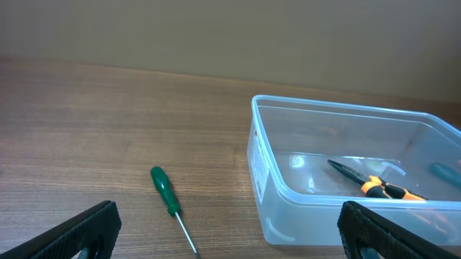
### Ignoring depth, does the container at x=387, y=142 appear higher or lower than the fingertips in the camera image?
higher

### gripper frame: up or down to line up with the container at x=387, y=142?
down

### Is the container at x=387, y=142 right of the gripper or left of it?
right

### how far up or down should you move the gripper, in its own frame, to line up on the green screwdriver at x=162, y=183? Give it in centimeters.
11.2 down

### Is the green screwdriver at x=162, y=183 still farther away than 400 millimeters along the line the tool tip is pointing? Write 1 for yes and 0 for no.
0

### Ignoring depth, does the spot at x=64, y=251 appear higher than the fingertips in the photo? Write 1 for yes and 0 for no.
0

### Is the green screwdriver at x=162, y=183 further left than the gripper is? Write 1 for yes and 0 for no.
1

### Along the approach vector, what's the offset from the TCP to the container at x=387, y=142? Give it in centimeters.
28.2

